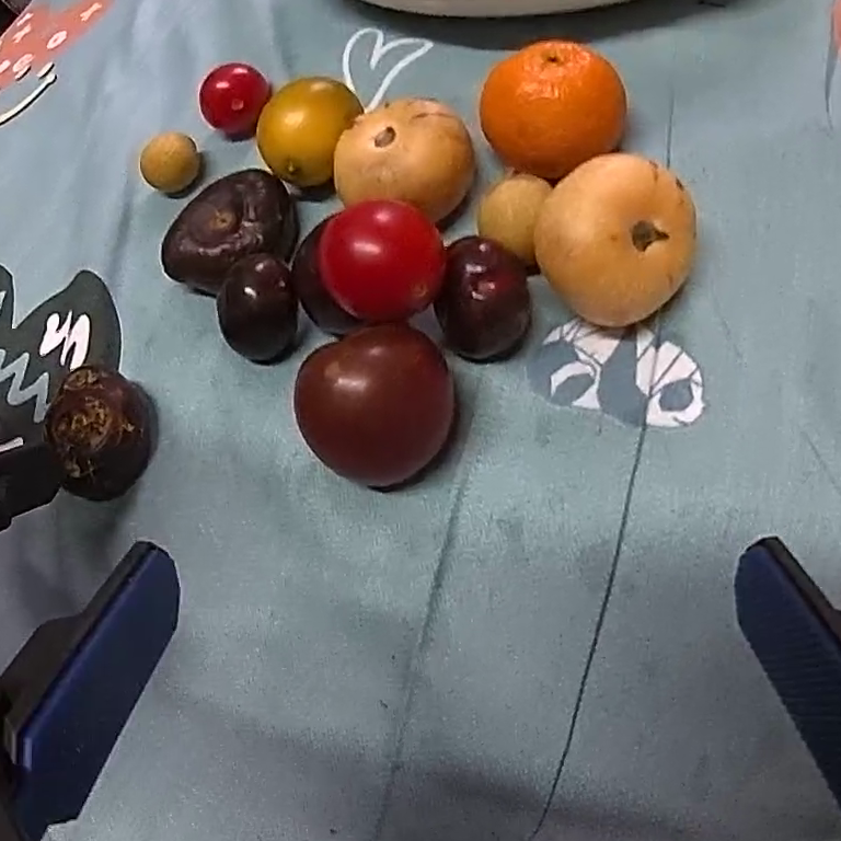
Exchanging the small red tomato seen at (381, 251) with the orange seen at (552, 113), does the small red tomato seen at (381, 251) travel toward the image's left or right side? right
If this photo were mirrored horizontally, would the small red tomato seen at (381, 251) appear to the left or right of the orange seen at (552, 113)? right
